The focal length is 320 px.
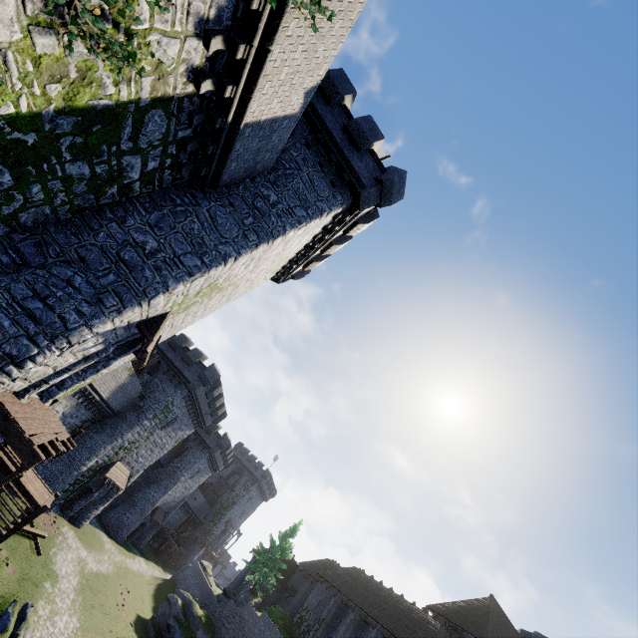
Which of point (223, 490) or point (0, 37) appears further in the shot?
point (223, 490)

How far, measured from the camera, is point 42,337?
771cm

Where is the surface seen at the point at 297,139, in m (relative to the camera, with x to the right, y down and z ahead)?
(-0.93, -7.79, 13.81)

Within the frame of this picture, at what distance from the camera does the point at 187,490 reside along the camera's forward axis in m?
50.0

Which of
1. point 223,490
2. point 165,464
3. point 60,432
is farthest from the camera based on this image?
point 223,490

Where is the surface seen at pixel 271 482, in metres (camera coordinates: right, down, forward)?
(-10.95, 37.91, 73.75)

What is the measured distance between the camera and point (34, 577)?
18.8 m

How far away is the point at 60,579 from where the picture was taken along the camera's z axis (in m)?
21.3

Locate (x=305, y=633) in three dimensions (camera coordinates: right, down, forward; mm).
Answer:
(-1289, 30133, 30562)

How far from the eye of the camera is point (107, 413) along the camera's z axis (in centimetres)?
2764

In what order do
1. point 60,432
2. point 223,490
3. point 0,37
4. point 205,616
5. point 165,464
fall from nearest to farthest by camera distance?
point 0,37, point 60,432, point 205,616, point 165,464, point 223,490

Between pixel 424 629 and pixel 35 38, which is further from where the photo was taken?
pixel 424 629

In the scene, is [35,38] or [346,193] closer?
[35,38]

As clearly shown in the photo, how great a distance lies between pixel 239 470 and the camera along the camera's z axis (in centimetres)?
7250

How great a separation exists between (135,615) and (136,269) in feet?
118

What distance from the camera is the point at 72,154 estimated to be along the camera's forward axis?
6992 millimetres

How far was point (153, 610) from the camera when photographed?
33.6m

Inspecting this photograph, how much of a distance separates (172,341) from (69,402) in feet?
41.5

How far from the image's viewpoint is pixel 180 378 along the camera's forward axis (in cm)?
3216

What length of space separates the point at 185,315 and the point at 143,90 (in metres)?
9.93

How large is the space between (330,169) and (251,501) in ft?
248

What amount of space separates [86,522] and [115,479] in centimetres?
567

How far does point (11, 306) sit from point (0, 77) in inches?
197
